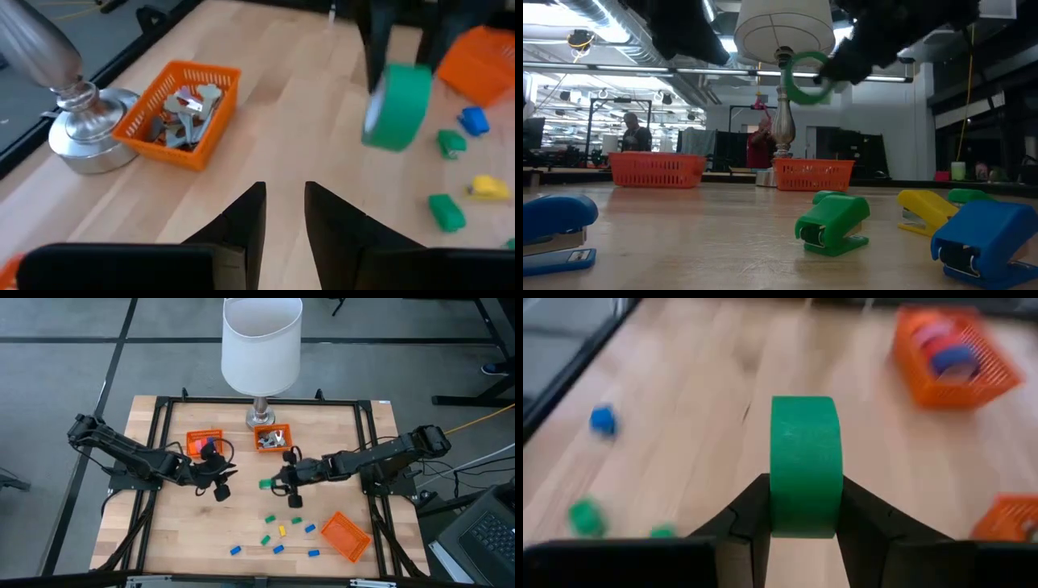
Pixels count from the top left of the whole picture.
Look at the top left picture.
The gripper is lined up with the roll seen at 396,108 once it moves 8 cm right and 2 cm up.
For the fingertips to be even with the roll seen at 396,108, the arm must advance 7 cm.
